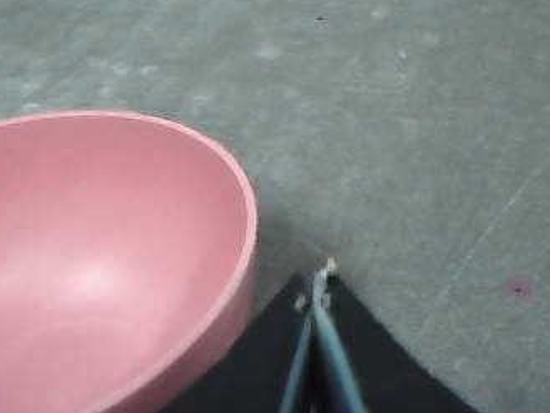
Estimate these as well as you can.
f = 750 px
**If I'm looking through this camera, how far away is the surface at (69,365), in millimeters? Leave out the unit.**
282

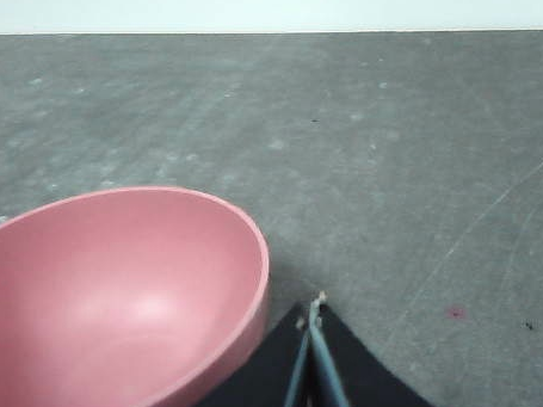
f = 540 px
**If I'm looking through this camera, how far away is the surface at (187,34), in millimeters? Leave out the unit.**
805

